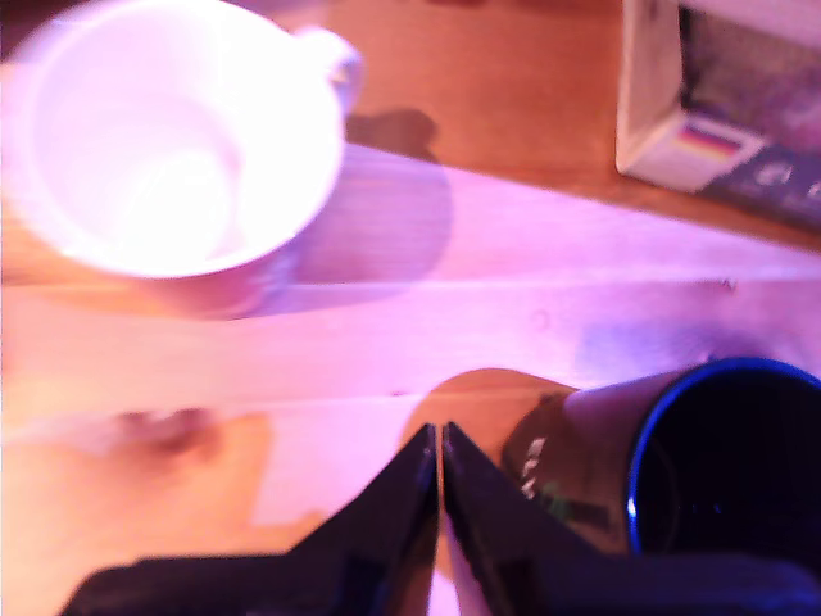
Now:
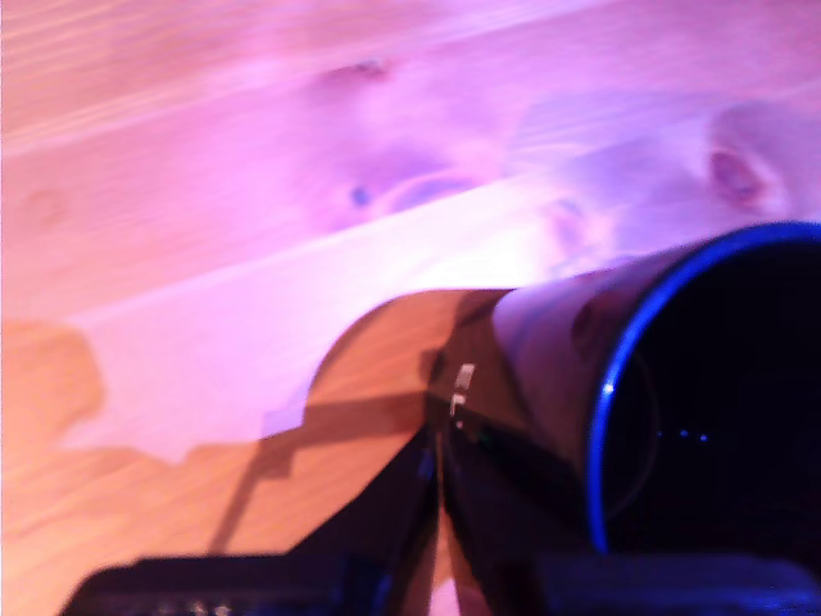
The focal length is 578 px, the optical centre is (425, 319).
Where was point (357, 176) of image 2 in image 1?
[713, 347]
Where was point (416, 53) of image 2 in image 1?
[755, 282]
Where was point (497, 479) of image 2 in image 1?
on the gripper
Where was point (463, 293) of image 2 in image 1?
hidden
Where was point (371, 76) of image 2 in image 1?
[726, 290]
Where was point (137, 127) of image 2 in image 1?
[595, 289]
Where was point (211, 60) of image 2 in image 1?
[640, 260]
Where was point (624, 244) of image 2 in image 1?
out of view
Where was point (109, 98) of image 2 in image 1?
[583, 269]
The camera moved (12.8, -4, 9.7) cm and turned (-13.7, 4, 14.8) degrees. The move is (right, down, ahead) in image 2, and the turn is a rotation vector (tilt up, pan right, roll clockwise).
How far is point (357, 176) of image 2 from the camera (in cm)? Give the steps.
Match in image 1: (713, 347)
Lens distortion: small
Corrected for the turn = (713, 347) rotated by (13.7, -4, -14.8) degrees = (653, 140)
Shift in x = 653 - 357 = 296 px
Pixels from centre = 653 - 425 = 228 px
Depth = (focal length * move right - pixels from centre * move ahead) / shift = (578 * 12.8 - 228 * 9.7) / 296 = (7398.4 - 2211.6) / 296 = 5186.8 / 296 = 17.5 cm
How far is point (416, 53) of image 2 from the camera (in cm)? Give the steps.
Match in image 1: (755, 282)
Lens distortion: small
Corrected for the turn = (755, 282) rotated by (13.7, -4, -14.8) degrees = (683, 62)
Shift in x = 683 - 416 = 267 px
Pixels from centre = 683 - 425 = 258 px
Depth = (focal length * move right - pixels from centre * move ahead) / shift = (578 * 12.8 - 258 * 9.7) / 267 = (7398.4 - 2502.6) / 267 = 4895.8 / 267 = 18.3 cm
